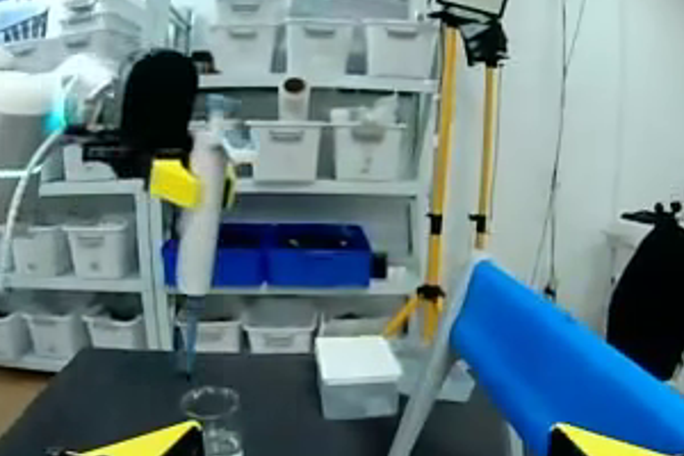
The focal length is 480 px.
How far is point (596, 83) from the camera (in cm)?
245.3
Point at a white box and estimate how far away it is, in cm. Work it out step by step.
Position in the image: (356, 368)
Edges: (321, 379), (400, 375)
Size in pixels = sqrt((400 - 321)^2 + (379 - 375)^2) = 79 px
True size ≈ 10.2 cm
Distance from the camera = focal length * true size / size in pixels = 480 * 10.2 / 79 = 62.0 cm
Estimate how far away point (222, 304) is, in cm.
220.0
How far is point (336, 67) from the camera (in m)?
1.801
